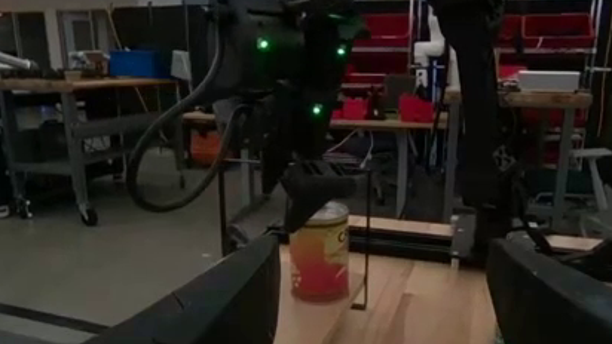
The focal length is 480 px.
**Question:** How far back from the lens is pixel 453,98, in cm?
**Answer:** 249.9

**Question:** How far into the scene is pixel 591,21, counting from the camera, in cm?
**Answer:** 334.0

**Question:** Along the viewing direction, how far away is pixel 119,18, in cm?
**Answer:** 538.0

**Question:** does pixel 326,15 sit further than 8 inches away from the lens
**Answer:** yes

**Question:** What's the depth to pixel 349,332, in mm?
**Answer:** 544

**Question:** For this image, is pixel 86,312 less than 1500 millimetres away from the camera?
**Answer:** no

